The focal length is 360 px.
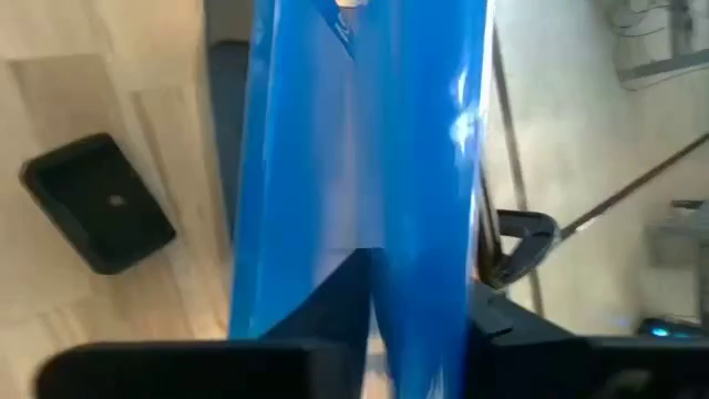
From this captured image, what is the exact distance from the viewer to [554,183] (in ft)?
6.578

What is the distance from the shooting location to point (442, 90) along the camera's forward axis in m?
0.063

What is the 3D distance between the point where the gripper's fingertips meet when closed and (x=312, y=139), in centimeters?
6.0

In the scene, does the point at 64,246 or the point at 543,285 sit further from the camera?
the point at 543,285

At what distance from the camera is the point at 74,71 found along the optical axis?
17.6 centimetres

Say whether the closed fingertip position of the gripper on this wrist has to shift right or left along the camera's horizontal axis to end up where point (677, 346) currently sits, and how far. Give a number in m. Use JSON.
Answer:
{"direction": "right", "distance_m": 0.021}

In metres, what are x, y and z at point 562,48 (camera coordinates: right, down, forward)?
(1.124, -0.851, 1.974)

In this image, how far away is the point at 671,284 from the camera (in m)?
2.934

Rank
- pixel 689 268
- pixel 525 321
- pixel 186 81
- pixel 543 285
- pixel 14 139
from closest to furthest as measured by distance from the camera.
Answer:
1. pixel 525 321
2. pixel 14 139
3. pixel 186 81
4. pixel 543 285
5. pixel 689 268

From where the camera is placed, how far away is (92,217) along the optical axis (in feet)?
0.562

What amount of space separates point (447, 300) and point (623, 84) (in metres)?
3.061

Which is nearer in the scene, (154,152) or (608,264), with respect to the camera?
(154,152)

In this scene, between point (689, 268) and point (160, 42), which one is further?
point (689, 268)

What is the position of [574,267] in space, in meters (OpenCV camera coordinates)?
(1.324, 0.404, 2.199)

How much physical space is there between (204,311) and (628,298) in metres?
3.269

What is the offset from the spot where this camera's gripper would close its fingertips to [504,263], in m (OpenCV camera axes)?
(0.127, 0.039, 0.229)

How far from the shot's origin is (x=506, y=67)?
1.714 meters

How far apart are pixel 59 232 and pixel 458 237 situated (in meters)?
0.200

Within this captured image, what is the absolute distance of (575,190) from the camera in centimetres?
213.8

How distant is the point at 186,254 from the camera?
0.684 feet

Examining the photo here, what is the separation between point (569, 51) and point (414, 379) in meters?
2.459

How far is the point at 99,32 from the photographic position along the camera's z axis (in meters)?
0.181

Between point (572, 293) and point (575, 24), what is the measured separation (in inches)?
62.49

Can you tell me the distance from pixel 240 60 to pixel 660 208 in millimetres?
3635

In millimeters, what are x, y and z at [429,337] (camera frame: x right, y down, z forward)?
(12, 24, 63)

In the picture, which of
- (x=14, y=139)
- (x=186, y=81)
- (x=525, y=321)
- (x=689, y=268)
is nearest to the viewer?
(x=525, y=321)

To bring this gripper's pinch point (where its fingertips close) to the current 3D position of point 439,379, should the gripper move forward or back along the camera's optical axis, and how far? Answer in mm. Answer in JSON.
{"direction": "back", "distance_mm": 46}
